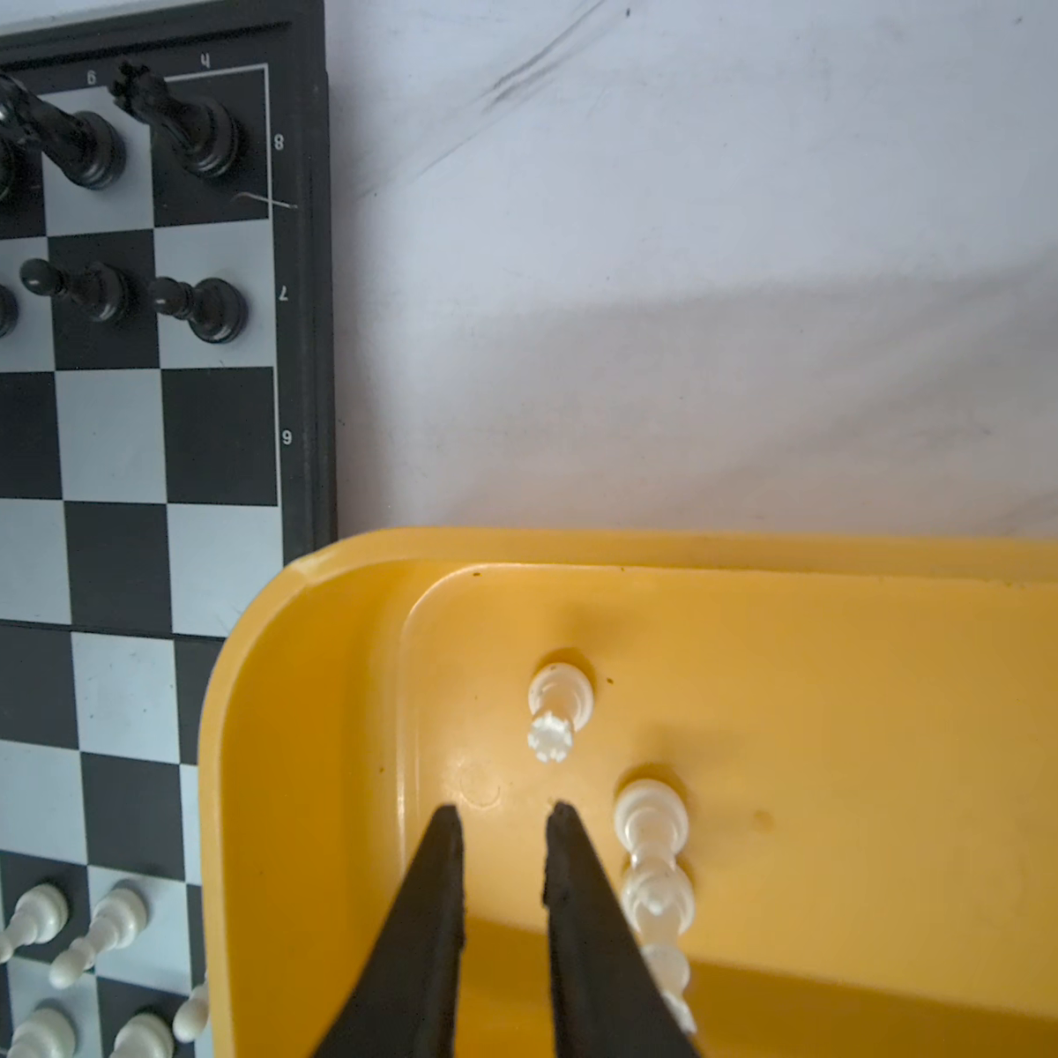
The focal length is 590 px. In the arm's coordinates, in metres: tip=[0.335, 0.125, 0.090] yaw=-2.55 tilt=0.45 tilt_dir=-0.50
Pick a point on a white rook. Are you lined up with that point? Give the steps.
White rook: pixel (560, 706)
Spot straight below the gripper: (540, 700)
Offset right in the picture: about 0.005 m
Offset up in the picture: about -0.002 m
Picture right, in the arm's axes = (cos(yaw), sin(yaw)) = (cos(-2.55), sin(-2.55)) = (-0.830, -0.558)
Picture up, in the arm's axes = (-sin(yaw), cos(yaw)) = (0.558, -0.830)
Move = offset right * picture right + offset up * picture up = 0.005 * (-0.830, -0.558) + (-0.002) * (0.558, -0.830) = (-0.005, -0.001) m
Target = tip + move = (0.335, 0.125) + (-0.005, -0.001) = (0.330, 0.124) m
Length of the move = sqrt((-0.005)^2 + (-0.001)^2) = 0.005 m
Lined up (within 0.02 m)? 0.005 < 0.02, so yes
